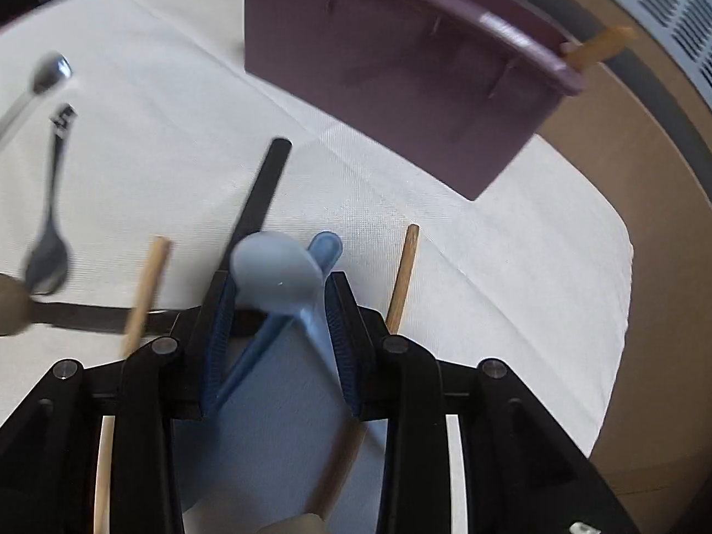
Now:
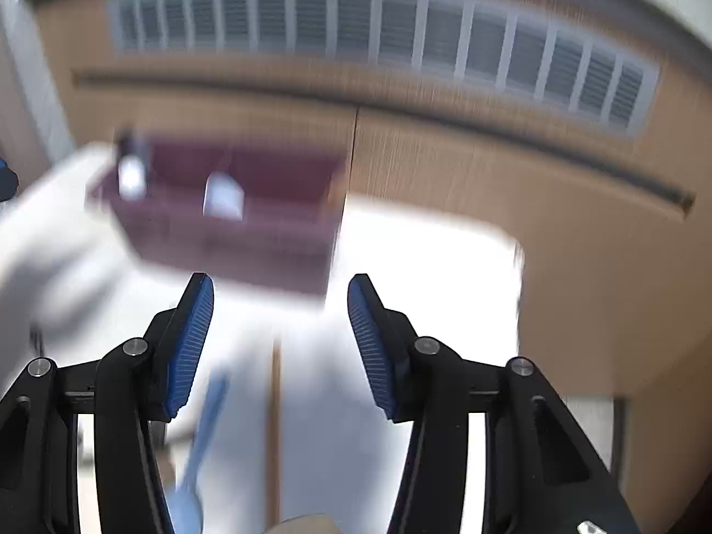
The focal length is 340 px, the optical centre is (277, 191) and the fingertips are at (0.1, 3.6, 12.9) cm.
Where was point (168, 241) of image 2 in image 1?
[321, 36]
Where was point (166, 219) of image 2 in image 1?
out of view
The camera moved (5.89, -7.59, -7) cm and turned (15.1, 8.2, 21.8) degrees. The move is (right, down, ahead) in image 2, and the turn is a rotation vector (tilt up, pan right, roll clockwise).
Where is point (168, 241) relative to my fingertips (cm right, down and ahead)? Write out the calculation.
Same point in image 1: (321, 36)
Lens distortion: too large to triangulate
Estimated depth ~ 26.6 cm
Right of the camera ~ -8.9 cm
Down from the camera ~ 4.1 cm
From the fingertips = (right, down, depth) - fingertips = (-8.9, 4.1, 26.6) - (0.1, 3.6, 12.9) = (-9.0, 0.5, 13.7) cm
Between the fingers? no
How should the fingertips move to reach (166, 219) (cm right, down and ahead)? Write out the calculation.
Same point in image 1: out of view, so can't triangulate
Estimated depth ~ 23.9 cm
Right of the camera ~ -8.2 cm
Down from the camera ~ 2.0 cm
From the fingertips = (right, down, depth) - fingertips = (-8.2, 2.0, 23.9) - (0.1, 3.6, 12.9) = (-8.3, -1.6, 11.0) cm
Between the fingers? no
